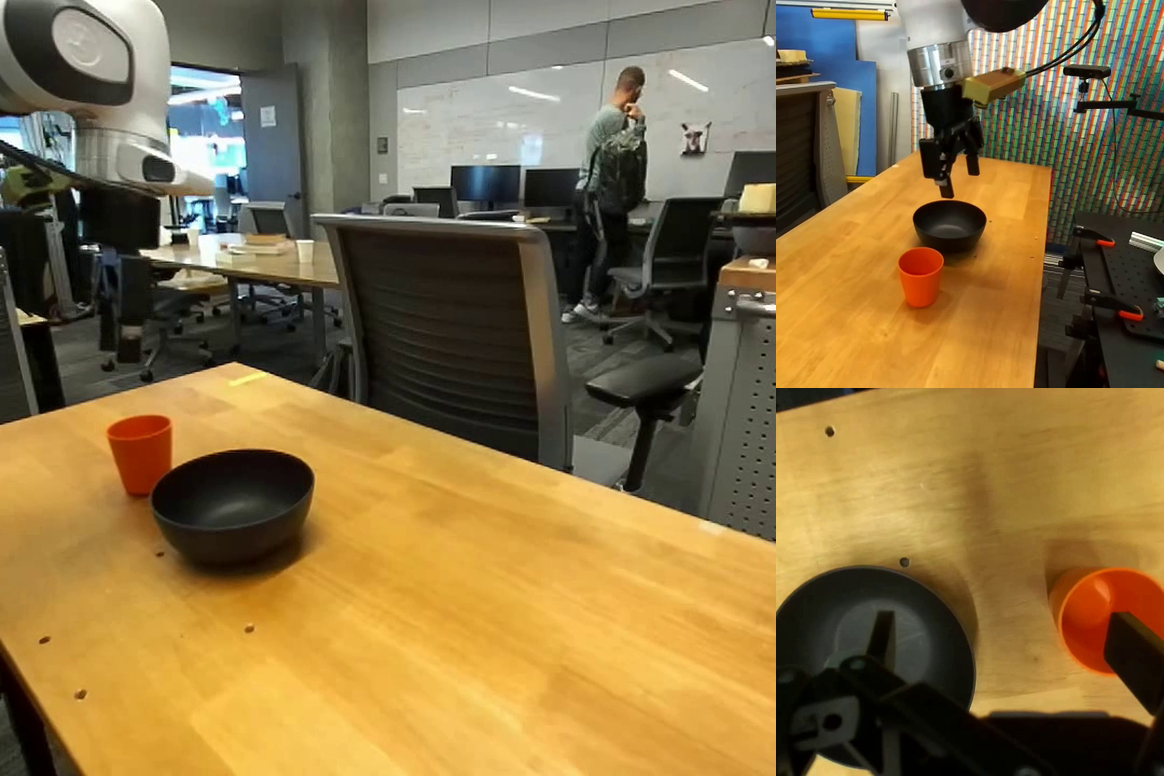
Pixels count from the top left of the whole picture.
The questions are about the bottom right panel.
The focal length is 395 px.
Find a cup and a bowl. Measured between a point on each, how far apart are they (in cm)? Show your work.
Cup: at (1143, 598), depth ~ 30.4 cm
Bowl: at (938, 630), depth ~ 35.4 cm
Offset in the image plane ~ 15.9 cm
Depth offset = 35.4 - 30.4 = 5.0 cm
Total distance = sqrt(offset in the image plane**2 + depth offset**2) = sqrt(15.9**2 + 5.0**2) = 16.7 cm
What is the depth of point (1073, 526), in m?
0.35
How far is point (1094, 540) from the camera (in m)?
0.35
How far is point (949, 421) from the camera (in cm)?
34.2
